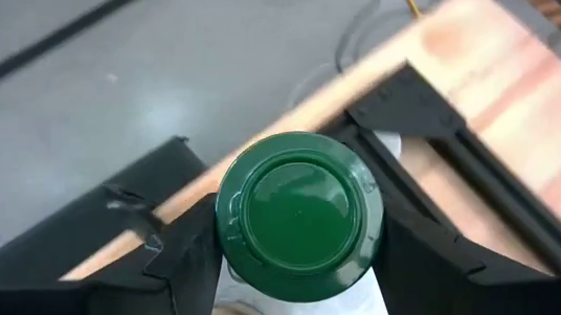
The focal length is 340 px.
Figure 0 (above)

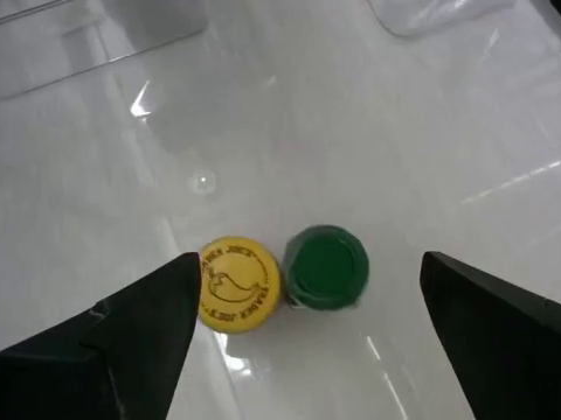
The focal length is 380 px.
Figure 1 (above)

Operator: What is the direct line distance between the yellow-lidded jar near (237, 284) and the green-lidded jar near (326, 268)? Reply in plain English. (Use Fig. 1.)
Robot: Roughly 4.6 centimetres in a straight line.
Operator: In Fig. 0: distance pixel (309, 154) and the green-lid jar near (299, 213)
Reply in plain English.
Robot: Straight line: 1.5 centimetres.
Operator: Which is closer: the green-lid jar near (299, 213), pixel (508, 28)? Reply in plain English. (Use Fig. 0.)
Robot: The green-lid jar near (299, 213) is nearer.
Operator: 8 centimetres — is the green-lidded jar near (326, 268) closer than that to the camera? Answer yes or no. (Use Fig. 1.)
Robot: No
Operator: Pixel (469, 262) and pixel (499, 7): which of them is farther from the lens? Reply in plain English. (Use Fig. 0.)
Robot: That would be pixel (499, 7).
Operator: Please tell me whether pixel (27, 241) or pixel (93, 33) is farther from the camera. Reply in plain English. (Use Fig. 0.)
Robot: pixel (93, 33)
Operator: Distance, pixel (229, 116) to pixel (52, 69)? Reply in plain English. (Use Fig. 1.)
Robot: 17.8 centimetres
